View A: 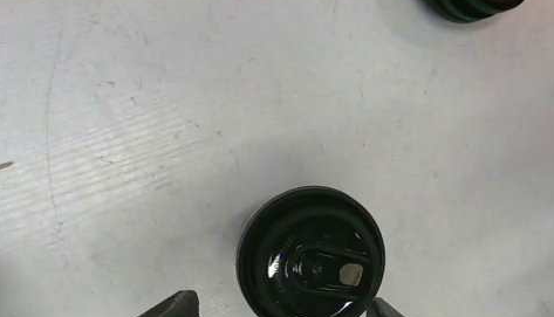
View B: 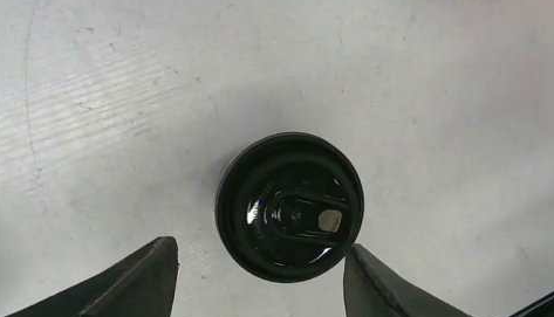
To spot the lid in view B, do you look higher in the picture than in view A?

yes

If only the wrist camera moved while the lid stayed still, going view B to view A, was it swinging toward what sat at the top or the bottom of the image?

the top

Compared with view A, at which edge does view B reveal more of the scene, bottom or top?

bottom

